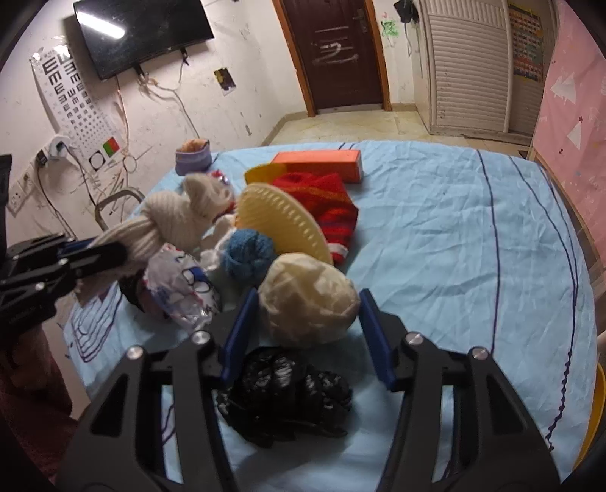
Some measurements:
### Let me know the depth of the spot at pixel (x=214, y=67). Answer in m. Digits only.
1.250

### Let me know the depth of the spot at pixel (x=497, y=316). Answer in m. Digits only.
0.103

### Let me know the depth of the spot at pixel (x=284, y=137). Answer in m. Digits only.
2.109

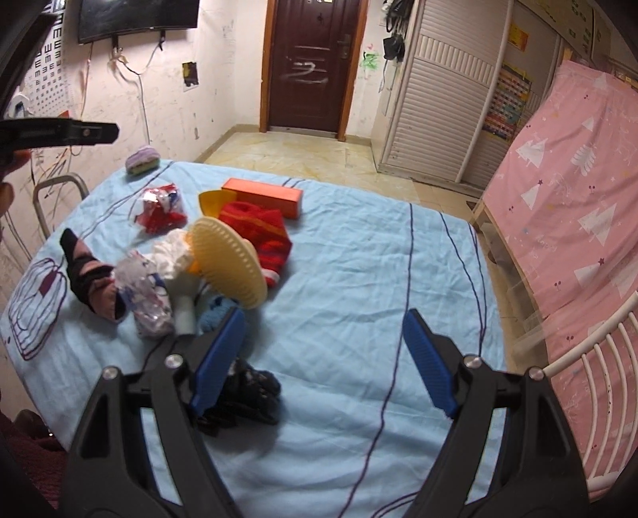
### Let me know the depth of the spot at pixel (x=386, y=326). Answer in m. Digits only.
0.188

### Let me know the depth of the spot at pixel (x=353, y=246). Answer in m. Digits only.
0.245

### Let me know the depth of the spot at pixel (x=297, y=410). Answer in m. Digits only.
0.134

